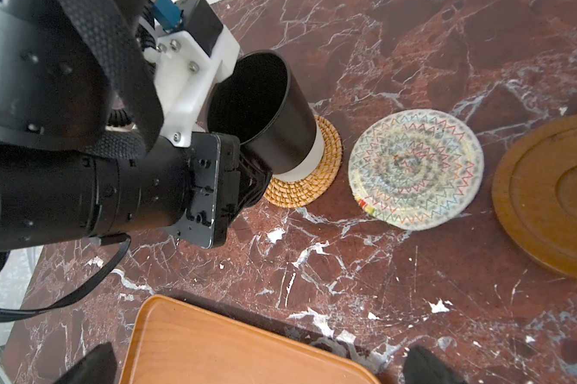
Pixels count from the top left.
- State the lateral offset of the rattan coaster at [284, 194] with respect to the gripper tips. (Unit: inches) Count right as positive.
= 1.4
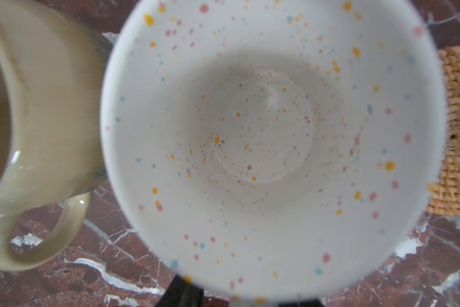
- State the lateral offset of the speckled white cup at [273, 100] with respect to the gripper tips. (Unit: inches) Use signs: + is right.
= 1.1
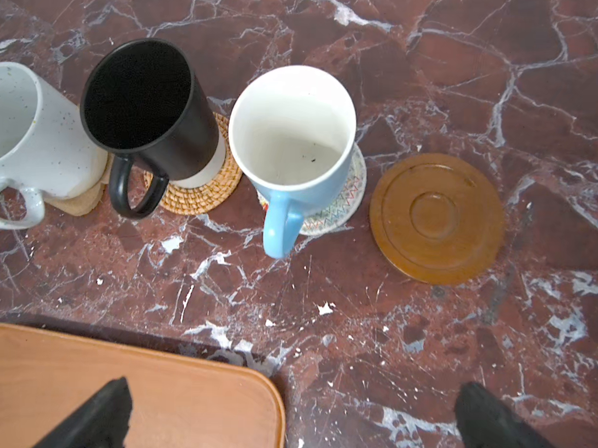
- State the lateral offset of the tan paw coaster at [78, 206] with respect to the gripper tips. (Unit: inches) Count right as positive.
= -8.3
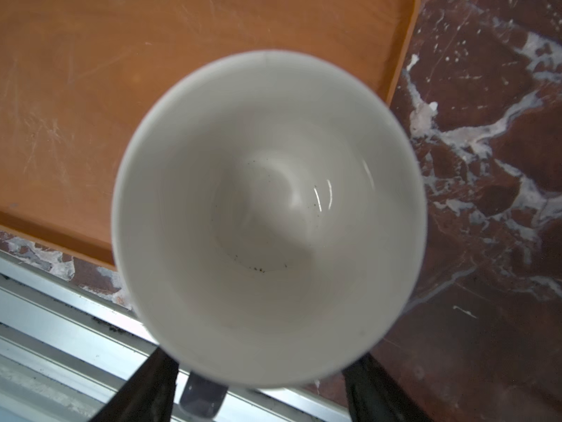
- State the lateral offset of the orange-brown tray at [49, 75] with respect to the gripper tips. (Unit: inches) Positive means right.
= -5.2
